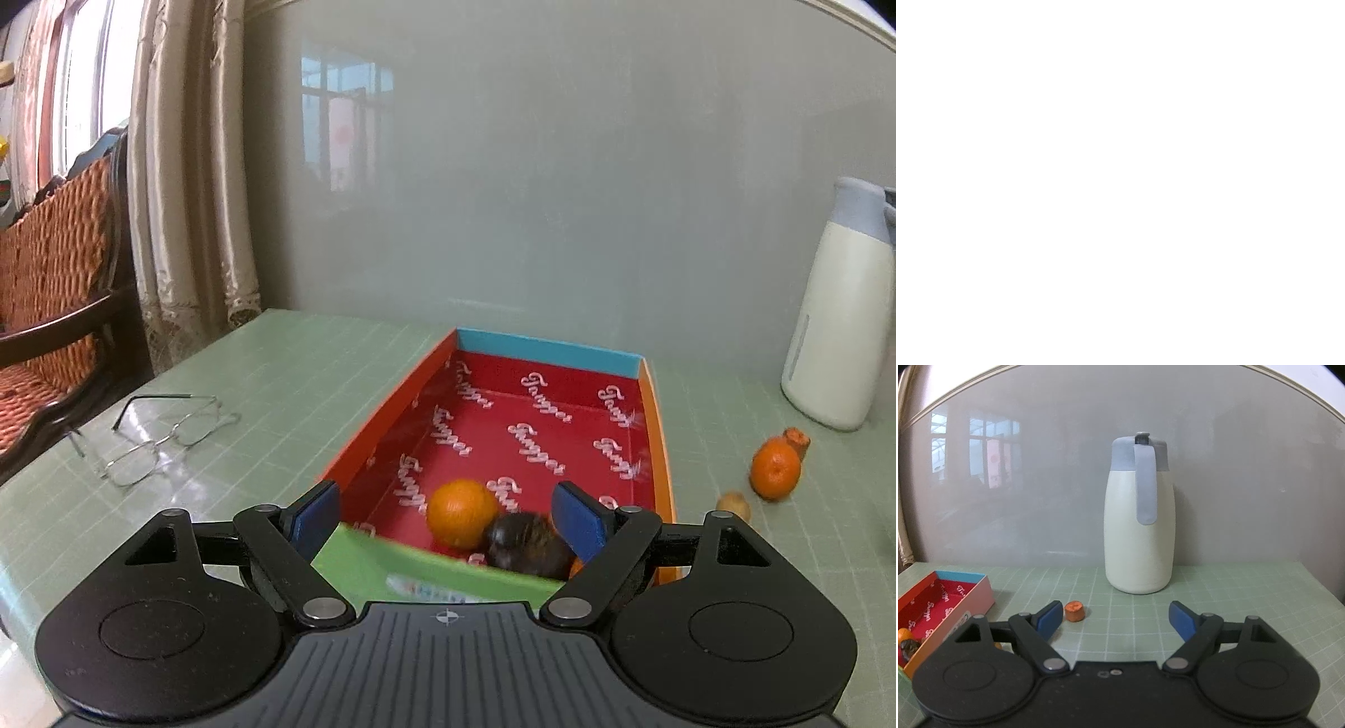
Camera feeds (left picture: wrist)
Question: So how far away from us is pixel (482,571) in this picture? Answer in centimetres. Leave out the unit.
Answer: 14.5

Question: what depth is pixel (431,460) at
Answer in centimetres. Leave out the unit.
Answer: 29.0

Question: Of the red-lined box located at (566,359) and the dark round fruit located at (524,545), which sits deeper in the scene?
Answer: red-lined box

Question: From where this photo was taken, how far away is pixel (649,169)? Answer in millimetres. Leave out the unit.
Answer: 389

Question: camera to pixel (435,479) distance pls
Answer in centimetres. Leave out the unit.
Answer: 27.3

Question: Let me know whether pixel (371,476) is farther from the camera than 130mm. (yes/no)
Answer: yes

